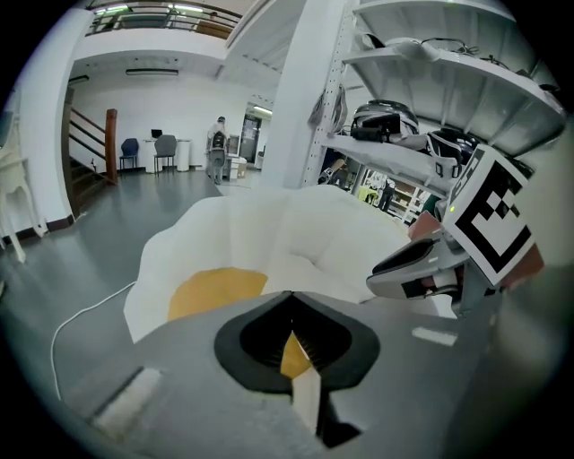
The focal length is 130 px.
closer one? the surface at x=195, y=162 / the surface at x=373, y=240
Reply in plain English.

Out of the surface at x=195, y=162 and the surface at x=373, y=240, closest to the camera is the surface at x=373, y=240.

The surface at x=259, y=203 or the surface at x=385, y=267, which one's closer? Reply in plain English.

Between the surface at x=385, y=267 and the surface at x=259, y=203, the one more in the foreground is the surface at x=385, y=267.

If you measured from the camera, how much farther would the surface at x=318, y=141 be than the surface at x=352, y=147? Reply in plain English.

The depth gap between the surface at x=352, y=147 and the farther surface at x=318, y=141 is 9.7 cm.

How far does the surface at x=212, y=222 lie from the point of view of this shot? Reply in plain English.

In this image, the depth of the surface at x=212, y=222 is roughly 44.8 cm.

